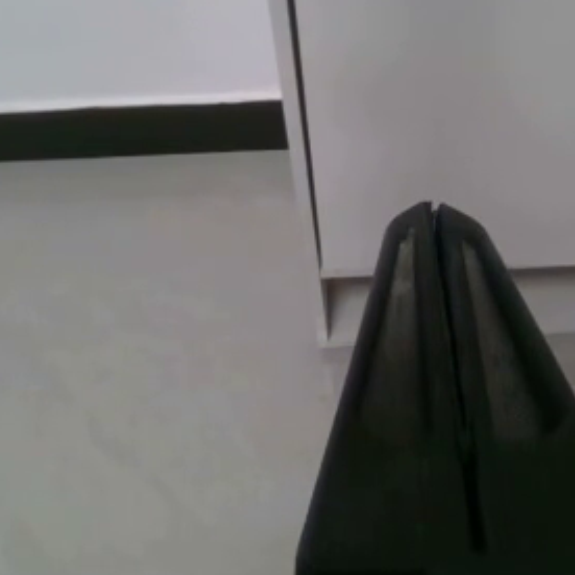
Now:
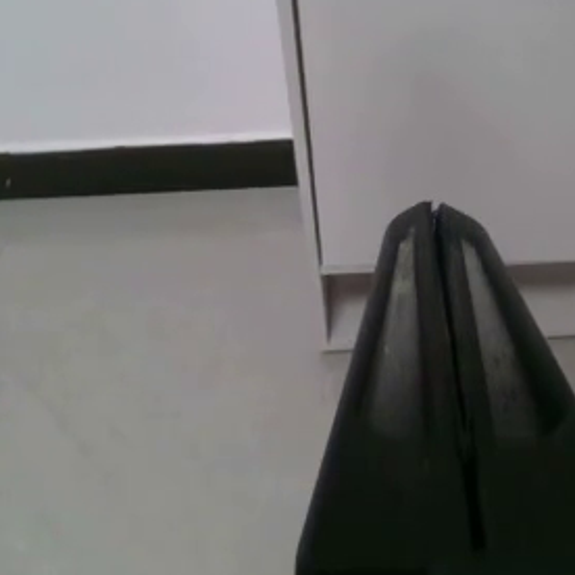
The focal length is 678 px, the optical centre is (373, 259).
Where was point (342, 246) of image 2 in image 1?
[345, 243]
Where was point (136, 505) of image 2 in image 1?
[118, 520]
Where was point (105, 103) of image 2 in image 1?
[74, 58]
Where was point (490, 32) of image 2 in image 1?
[535, 17]
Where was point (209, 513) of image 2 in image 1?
[197, 530]
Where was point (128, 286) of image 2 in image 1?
[107, 266]
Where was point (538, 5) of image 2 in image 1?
out of view
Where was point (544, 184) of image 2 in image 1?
out of view
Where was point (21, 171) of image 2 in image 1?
out of view
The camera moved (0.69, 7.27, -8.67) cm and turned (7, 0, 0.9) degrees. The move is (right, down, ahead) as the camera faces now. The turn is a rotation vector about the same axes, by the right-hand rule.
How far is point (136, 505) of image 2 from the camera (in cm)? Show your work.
Match in image 1: (118, 520)
Lens distortion: small
Corrected for the turn = (118, 520) rotated by (-7, 0, -0.9) degrees = (108, 625)
Disparity in y = 625 - 505 = 120 px
Pixels from centre = 625 - 259 = 366 px
Depth = (focal length * move down - pixels from centre * move ahead) / disparity = (678 * 7.27 - 366 * (-8.67)) / 120 = (4929.06 - (-3173.22)) / 120 = 8102.28 / 120 = 67.5 cm
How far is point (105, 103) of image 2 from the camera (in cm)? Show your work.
Match in image 1: (74, 58)
Lens distortion: small
Corrected for the turn = (74, 58) rotated by (-7, 0, -0.9) degrees = (80, 150)
Disparity in y = 150 - 103 = 47 px
Pixels from centre = 150 - 259 = -109 px
Depth = (focal length * move down - pixels from centre * move ahead) / disparity = (678 * 7.27 - (-109) * (-8.67)) / 47 = (4929.06 - 945.03) / 47 = 3984.03 / 47 = 84.8 cm
